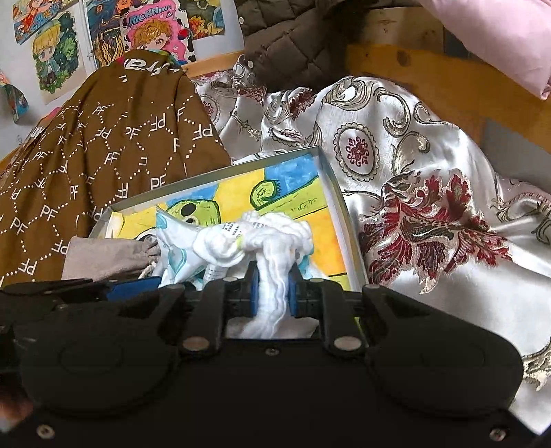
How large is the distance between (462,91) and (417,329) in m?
0.221

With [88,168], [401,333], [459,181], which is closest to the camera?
[401,333]

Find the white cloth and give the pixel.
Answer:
[276, 238]

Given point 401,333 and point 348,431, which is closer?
point 348,431

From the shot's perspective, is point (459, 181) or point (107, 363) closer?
point (107, 363)

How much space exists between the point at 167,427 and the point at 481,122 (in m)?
0.259

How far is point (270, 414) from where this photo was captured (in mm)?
39

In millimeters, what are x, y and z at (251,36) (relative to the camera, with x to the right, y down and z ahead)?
(-60, -389, 444)

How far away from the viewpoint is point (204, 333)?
61mm

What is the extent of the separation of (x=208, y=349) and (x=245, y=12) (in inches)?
23.48

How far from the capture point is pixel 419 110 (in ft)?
0.696

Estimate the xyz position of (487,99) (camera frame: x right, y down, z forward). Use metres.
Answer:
(0.172, -0.101, 0.145)

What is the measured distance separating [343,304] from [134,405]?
67 millimetres

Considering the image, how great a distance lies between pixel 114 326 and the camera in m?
0.056

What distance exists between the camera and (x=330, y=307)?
7.7 cm

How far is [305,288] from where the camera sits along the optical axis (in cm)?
10.1

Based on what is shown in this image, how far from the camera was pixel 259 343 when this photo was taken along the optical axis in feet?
0.203

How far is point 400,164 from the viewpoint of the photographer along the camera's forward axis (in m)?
0.214
